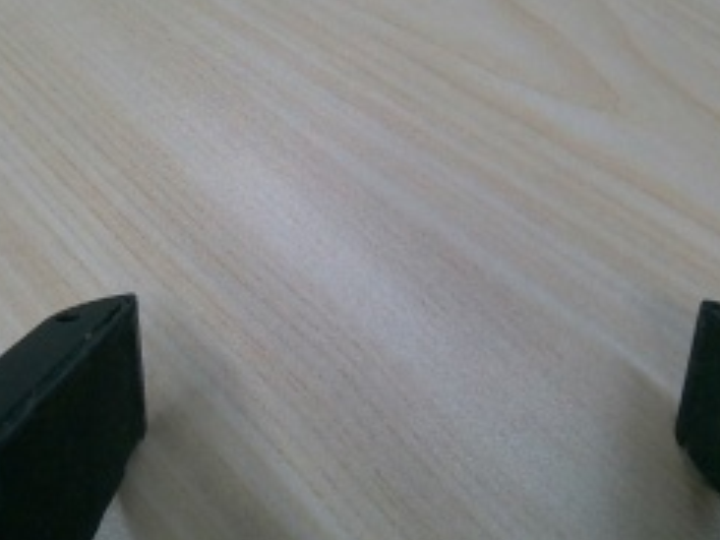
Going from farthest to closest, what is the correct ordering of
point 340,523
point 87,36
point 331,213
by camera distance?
point 87,36, point 331,213, point 340,523

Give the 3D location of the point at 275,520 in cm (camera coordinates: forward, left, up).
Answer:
(9.4, 1.2, -3.7)

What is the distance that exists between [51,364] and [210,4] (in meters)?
0.113

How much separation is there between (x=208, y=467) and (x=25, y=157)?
74mm

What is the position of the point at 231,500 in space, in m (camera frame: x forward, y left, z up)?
(0.095, 0.019, -0.035)

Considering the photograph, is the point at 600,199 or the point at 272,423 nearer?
the point at 272,423

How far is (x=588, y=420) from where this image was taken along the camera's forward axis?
0.103m

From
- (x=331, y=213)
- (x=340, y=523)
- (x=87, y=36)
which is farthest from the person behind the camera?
(x=87, y=36)

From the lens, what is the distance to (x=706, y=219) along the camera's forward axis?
122 mm

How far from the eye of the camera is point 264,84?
0.137 m

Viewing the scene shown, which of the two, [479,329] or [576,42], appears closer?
[479,329]

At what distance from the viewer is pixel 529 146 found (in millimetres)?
130

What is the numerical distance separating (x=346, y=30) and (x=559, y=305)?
7.8 centimetres

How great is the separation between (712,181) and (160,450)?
0.113 m

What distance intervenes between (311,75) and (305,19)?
0.70 inches

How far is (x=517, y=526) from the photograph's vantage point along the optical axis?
94mm

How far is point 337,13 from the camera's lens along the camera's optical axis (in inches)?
5.83

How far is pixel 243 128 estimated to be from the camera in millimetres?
131

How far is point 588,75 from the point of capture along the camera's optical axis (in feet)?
0.458

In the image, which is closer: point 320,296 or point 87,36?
point 320,296

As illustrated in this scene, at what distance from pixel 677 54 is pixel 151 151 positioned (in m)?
0.115

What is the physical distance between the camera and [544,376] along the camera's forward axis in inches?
4.17

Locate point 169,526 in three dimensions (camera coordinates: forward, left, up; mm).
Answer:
(93, 28, -38)
